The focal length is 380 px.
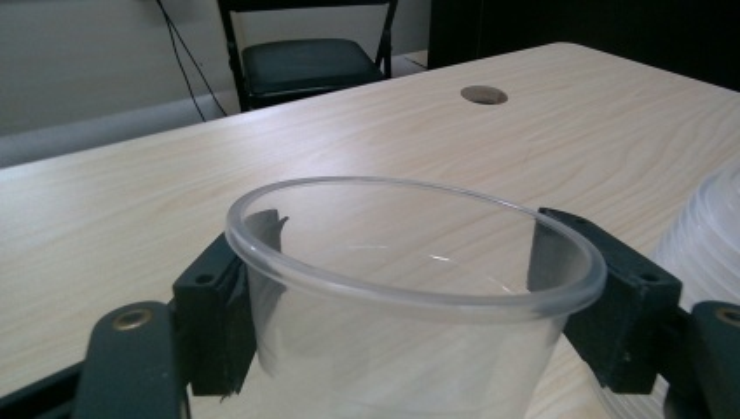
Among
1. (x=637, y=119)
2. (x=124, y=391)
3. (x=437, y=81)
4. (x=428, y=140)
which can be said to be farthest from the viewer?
(x=437, y=81)

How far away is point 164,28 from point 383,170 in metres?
1.151

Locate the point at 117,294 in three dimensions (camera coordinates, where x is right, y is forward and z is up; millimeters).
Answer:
(-134, 199, -45)

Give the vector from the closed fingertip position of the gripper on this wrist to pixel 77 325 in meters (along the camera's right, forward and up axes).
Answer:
(-0.153, 0.071, -0.049)

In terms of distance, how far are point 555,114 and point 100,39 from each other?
4.019 feet

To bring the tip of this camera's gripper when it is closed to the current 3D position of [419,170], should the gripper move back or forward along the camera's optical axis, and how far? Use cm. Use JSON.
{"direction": "forward", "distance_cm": 17.6}

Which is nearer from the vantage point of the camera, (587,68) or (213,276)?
(213,276)

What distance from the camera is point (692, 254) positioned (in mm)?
115

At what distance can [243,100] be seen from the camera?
1.003 meters

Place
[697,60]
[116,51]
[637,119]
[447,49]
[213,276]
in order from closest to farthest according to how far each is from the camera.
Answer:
[213,276] → [637,119] → [697,60] → [116,51] → [447,49]

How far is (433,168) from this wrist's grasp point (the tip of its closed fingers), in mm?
188

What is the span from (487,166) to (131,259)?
0.250 metres

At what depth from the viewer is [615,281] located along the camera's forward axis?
7.1 centimetres

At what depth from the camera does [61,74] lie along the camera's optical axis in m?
1.053

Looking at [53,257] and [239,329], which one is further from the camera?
[53,257]

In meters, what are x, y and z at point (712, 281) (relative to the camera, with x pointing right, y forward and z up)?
(0.100, 0.109, -0.021)

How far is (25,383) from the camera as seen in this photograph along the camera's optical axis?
0.533ft

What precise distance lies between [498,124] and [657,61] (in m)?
0.753

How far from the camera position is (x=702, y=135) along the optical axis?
0.339m

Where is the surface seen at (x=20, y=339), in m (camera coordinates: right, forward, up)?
(-0.165, 0.178, -0.061)

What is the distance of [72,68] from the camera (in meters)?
1.058

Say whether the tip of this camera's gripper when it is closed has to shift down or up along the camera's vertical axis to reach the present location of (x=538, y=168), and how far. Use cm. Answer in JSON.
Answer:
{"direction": "up", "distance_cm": 4.0}

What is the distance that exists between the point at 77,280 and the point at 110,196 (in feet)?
0.248

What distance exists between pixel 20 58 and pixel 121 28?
0.256 meters

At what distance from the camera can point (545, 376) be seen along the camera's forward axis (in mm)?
168

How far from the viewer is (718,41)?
729 mm

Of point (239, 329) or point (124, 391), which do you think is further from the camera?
point (239, 329)
